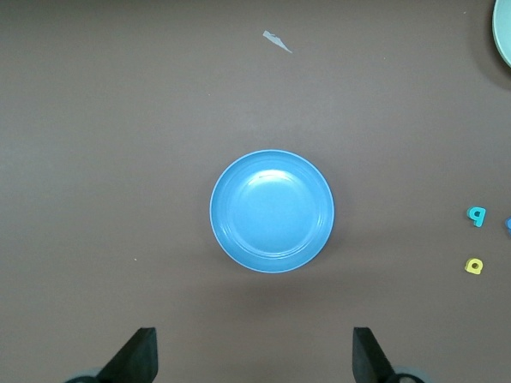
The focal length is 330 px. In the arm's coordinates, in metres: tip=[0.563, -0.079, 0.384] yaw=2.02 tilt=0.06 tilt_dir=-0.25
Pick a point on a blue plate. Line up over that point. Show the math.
Blue plate: at (271, 205)
Spot straight below the gripper: (280, 215)
Error right in the picture ≈ -0.014 m
Error up in the picture ≈ 0.018 m
Picture right, in the arm's axes = (cos(yaw), sin(yaw)) = (cos(2.02), sin(2.02)) = (-0.434, 0.901)
Picture up, in the arm's axes = (-sin(yaw), cos(yaw)) = (-0.901, -0.434)
Move = error right · picture right + error up · picture up = -0.014 · (-0.434, 0.901) + 0.018 · (-0.901, -0.434) = (-0.010, -0.020) m
Target = tip + move = (0.563, -0.079) + (-0.010, -0.020) = (0.553, -0.099) m
Length of the move = √((-0.010)² + (-0.020)²) = 0.022 m
Lined up before the move (within 0.02 m)? 0.022 ≥ 0.02, so no
